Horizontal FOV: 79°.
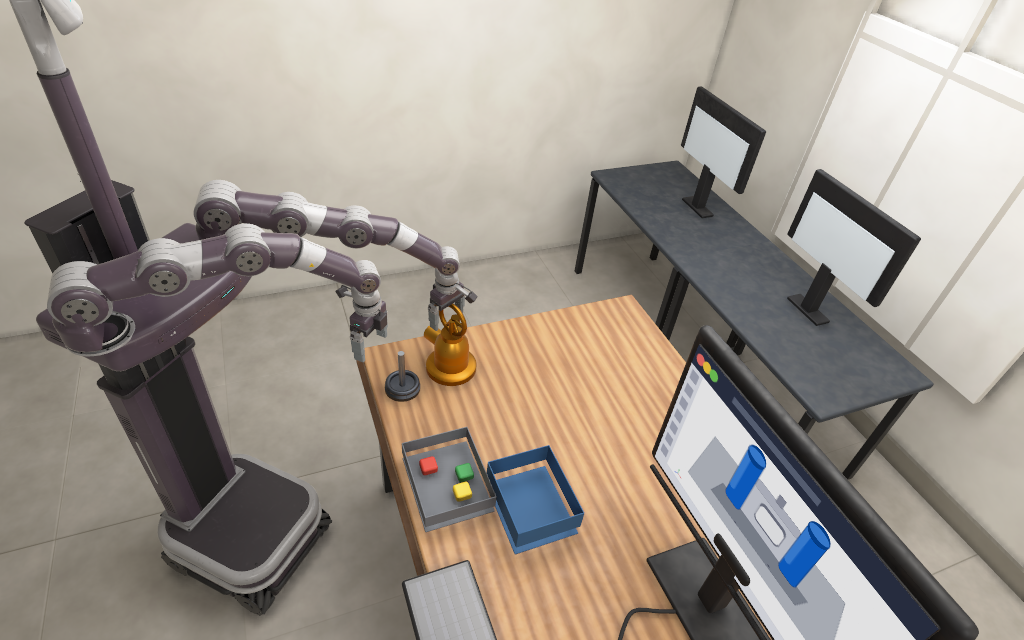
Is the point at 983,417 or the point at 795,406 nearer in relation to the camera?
the point at 983,417

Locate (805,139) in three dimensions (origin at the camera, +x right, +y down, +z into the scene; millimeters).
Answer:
(1389, -854, 2959)

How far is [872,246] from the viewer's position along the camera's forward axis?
7.210 ft

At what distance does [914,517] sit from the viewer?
8.630ft

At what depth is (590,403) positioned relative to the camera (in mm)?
1970

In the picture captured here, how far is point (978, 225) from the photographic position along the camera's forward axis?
223.7 cm

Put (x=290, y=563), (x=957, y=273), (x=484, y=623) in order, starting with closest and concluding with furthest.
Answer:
(x=484, y=623) < (x=290, y=563) < (x=957, y=273)

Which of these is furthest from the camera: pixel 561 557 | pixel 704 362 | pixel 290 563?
pixel 290 563

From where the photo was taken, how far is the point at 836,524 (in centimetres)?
105.6

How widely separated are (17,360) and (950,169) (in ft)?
13.044

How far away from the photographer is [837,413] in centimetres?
215.3

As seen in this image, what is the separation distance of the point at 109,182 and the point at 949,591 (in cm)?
305.2

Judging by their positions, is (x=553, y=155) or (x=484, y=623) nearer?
(x=484, y=623)

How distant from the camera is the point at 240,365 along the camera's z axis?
2945 millimetres

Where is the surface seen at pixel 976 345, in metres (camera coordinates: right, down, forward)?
(1.726, 0.095, 2.323)

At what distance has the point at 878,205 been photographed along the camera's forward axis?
2590 mm

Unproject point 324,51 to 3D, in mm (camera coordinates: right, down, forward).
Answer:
(-795, -1138, 2650)

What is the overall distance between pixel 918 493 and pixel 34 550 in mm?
3504

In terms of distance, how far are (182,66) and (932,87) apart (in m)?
2.869

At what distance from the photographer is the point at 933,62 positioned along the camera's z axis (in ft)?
7.470

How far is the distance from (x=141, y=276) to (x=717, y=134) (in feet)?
7.964

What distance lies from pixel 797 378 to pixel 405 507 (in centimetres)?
146.9

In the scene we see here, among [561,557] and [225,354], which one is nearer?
[561,557]
